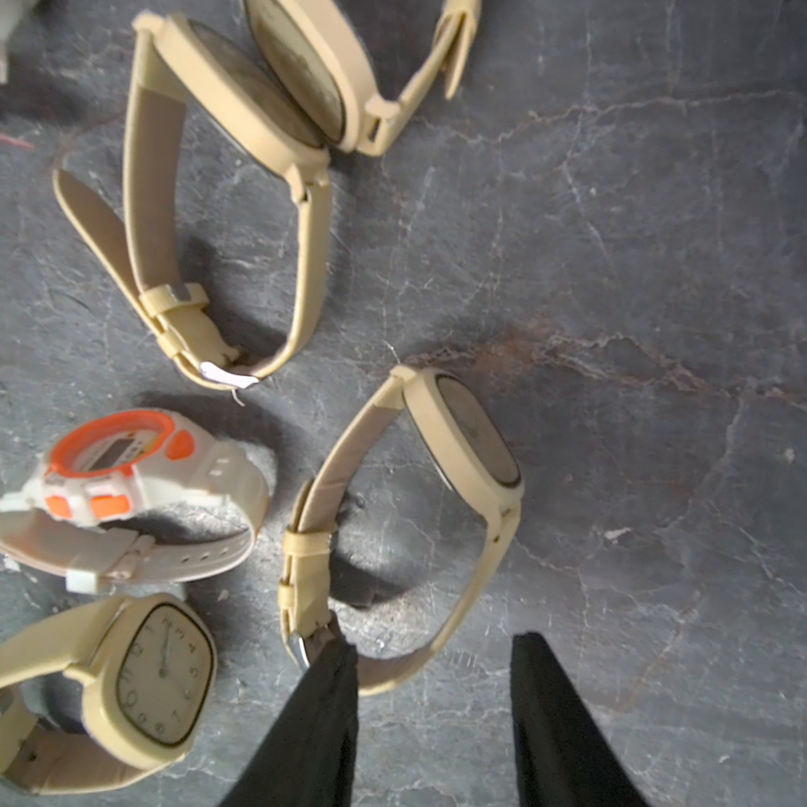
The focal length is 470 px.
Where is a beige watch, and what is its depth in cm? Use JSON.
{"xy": [134, 649], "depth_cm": 11.5}
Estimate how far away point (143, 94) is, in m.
0.095
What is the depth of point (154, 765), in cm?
11.1
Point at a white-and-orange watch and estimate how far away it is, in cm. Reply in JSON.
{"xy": [139, 462], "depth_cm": 10.4}
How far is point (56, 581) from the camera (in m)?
0.139
